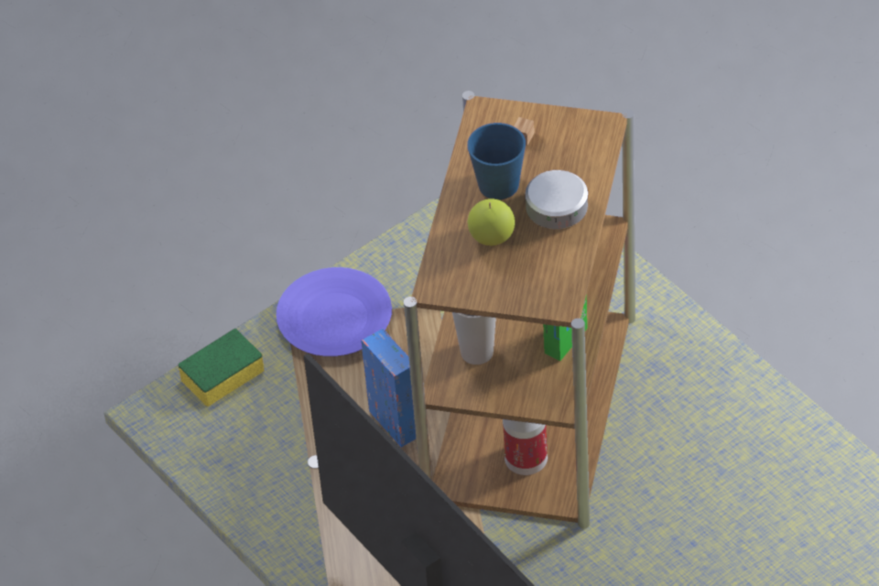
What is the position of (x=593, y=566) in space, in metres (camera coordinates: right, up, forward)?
(0.220, -0.390, 4.589)

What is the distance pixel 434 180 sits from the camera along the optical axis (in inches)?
234.20

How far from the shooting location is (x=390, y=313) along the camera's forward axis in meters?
4.89

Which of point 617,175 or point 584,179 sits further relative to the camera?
point 617,175

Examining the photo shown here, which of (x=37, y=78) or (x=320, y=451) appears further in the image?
(x=37, y=78)

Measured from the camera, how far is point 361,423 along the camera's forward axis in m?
4.26

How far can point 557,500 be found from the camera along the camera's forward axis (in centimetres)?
465.3

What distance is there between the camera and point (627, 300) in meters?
4.84

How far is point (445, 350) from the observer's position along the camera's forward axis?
4.56m

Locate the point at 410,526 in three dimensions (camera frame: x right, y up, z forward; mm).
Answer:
(-39, -312, 4307)

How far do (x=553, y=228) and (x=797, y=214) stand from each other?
5.031ft

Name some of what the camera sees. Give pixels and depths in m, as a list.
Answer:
- sponge (221, 367): 4.811 m
- can (556, 200): 4.392 m

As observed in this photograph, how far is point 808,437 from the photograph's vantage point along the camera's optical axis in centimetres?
471.9

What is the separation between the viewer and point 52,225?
592.5cm

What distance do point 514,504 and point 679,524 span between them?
241 mm

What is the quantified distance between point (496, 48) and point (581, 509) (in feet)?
5.74

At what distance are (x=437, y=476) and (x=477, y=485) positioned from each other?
0.06m

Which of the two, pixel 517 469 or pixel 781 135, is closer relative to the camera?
pixel 517 469
